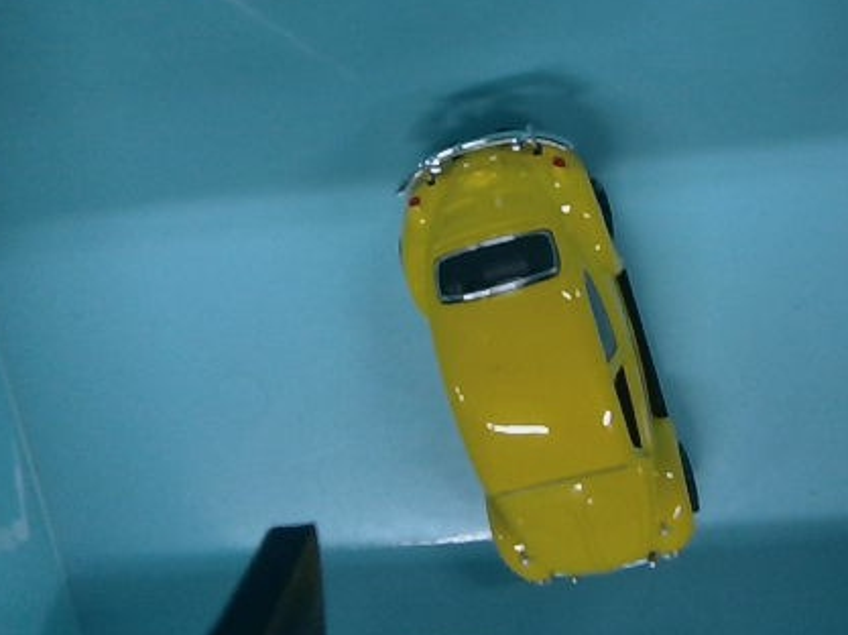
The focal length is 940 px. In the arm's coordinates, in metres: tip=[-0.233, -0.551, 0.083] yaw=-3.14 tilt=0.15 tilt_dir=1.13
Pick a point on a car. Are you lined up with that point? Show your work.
Car: at (517, 279)
Where the gripper would land: (603, 429)
Error right in the picture ~ -0.018 m
Error up in the picture ~ 0.034 m
Picture right, in the arm's axes = (cos(yaw), sin(yaw)) = (cos(-3.14), sin(-3.14)) = (-1.000, -0.002)
Picture up, in the arm's axes = (-sin(yaw), cos(yaw)) = (0.002, -1.000)
Move = error right * picture right + error up * picture up = -0.018 * (-1.000, -0.002) + 0.034 * (0.002, -1.000) = (0.018, -0.034) m
Target = tip + move = (-0.233, -0.551) + (0.018, -0.034) = (-0.215, -0.585) m
Length of the move = sqrt(0.018**2 + (-0.034)**2) = 0.038 m
Lined up (within 0.02 m)? 0.038 >= 0.02, so no
